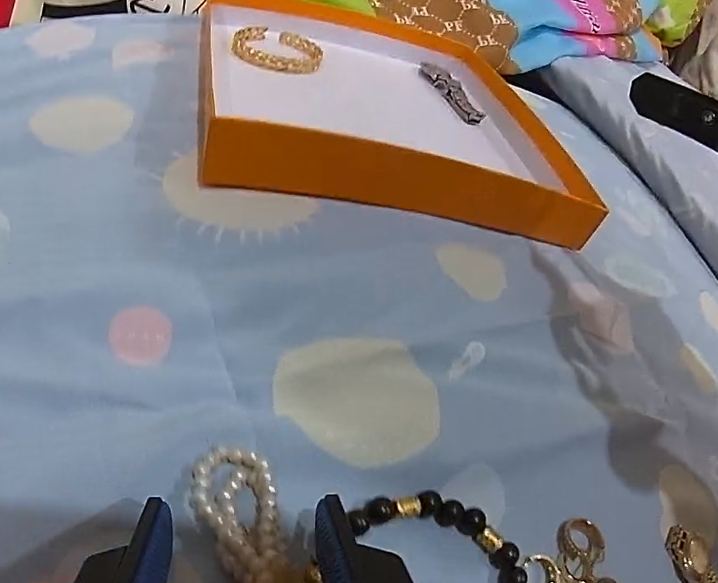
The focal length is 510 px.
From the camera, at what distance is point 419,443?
0.504ft

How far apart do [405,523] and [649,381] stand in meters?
0.162

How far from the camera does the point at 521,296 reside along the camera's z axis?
0.727 ft

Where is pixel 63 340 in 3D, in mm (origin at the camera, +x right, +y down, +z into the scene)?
(-87, 13, 134)

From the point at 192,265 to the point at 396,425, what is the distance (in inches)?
3.39

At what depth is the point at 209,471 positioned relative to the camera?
125 mm

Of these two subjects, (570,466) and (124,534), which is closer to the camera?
(124,534)

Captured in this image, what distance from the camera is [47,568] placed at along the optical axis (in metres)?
0.092

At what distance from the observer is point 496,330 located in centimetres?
20.0

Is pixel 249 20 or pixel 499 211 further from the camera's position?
pixel 249 20

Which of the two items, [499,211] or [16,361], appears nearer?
[16,361]

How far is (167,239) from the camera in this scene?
172 mm

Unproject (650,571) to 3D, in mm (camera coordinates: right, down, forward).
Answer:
(121, 98, 154)

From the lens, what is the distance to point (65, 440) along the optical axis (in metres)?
0.115

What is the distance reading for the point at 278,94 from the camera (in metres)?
0.272

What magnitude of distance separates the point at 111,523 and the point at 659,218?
1.421 ft

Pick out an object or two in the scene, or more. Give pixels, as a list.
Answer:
- looped pearl bracelet [267, 569]
- black bead bracelet [451, 517]
- gold watch [705, 577]

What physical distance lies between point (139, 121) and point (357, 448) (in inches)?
6.99
